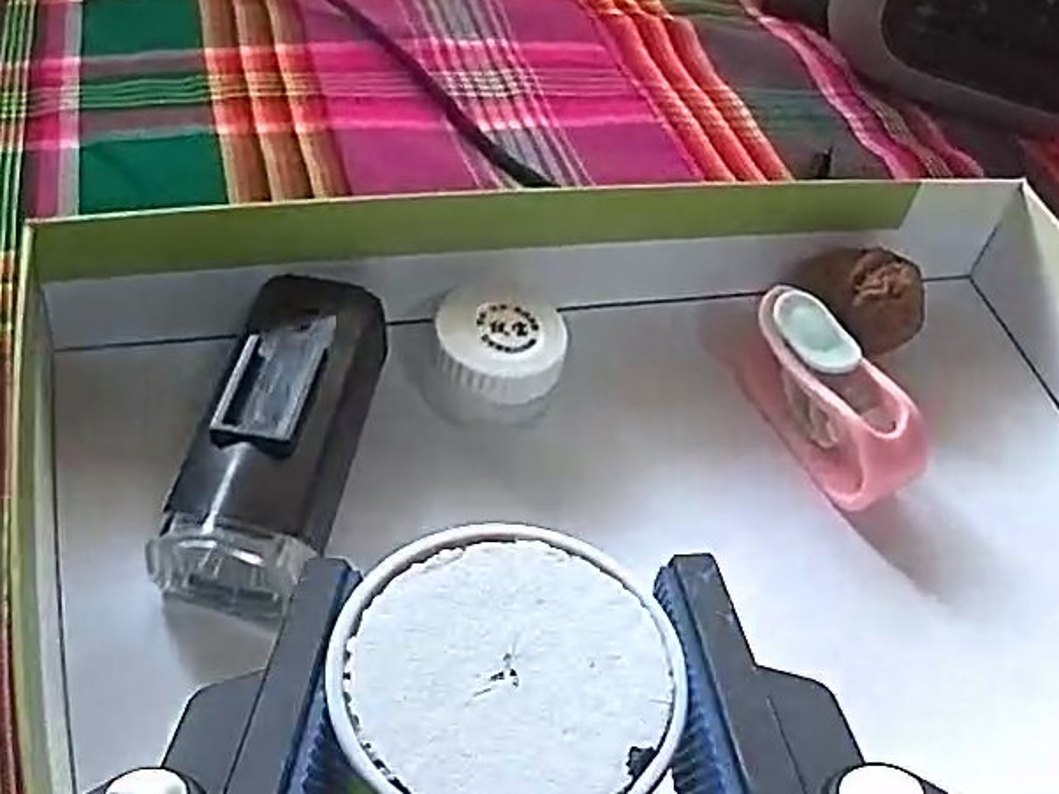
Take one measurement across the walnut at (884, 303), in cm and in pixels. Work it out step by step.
Physical span ≈ 2.9 cm
Opposite edges: (827, 249), (916, 334)
Span in pixels = √((916 − 827)² + (334 − 249)²) = 123 px
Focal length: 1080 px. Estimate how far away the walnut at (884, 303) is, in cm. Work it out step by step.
Depth = focal length × physical span / span in pixels = 1080 × 2.9 / 123 = 25.5 cm
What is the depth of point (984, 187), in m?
0.260
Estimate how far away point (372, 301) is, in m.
0.212
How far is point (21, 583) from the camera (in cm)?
14.4
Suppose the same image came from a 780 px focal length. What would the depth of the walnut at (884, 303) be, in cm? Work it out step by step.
Depth = focal length × physical span / span in pixels = 780 × 2.9 / 123 = 18.4 cm
